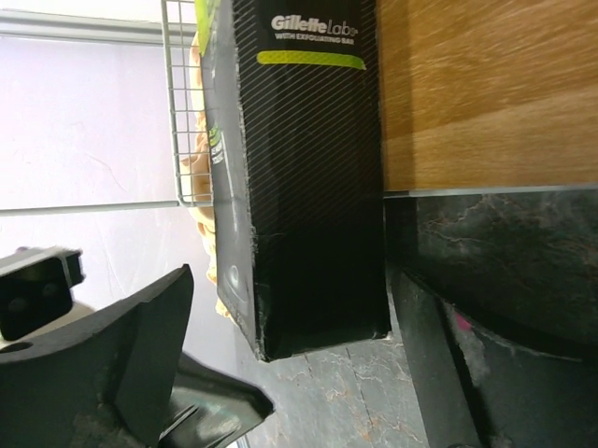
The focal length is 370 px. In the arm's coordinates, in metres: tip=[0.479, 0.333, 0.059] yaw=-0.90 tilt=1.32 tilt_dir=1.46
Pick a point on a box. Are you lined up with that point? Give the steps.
Box: at (308, 186)
Where the gripper would land if lowered straight down: (292, 275)
Error right in the image ≈ 0.027 m
Error up in the image ≈ 0.036 m
Image right, in the arm's axes = (cos(yaw), sin(yaw)) = (cos(-0.90), sin(-0.90)) = (0.622, -0.783)
Image up, in the arm's axes = (-sin(yaw), cos(yaw)) = (0.783, 0.622)
Move = error right × image right + error up × image up = 0.027 × (0.622, -0.783) + 0.036 × (0.783, 0.622) = (0.045, 0.001) m
Goal = tip + move = (0.479, 0.333) + (0.045, 0.001) = (0.524, 0.334) m
Distance to move = √(0.045² + 0.001²) = 0.045 m
Lined up (within 0.02 m)? 0.045 ≥ 0.02, so no
